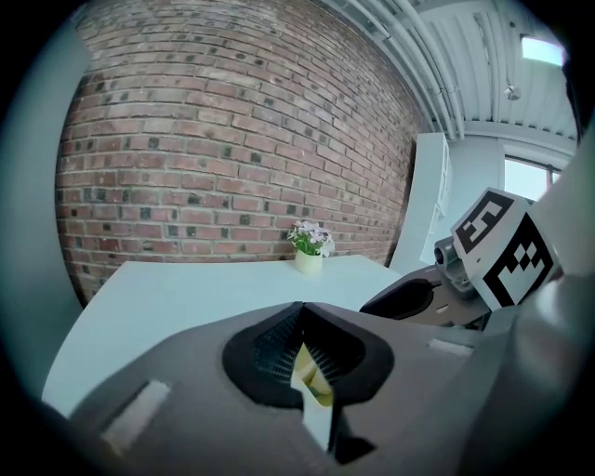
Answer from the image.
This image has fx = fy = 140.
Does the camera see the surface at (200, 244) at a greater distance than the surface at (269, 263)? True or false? False
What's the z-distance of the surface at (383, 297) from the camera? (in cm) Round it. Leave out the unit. 15
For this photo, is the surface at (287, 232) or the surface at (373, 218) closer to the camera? surface at (287, 232)
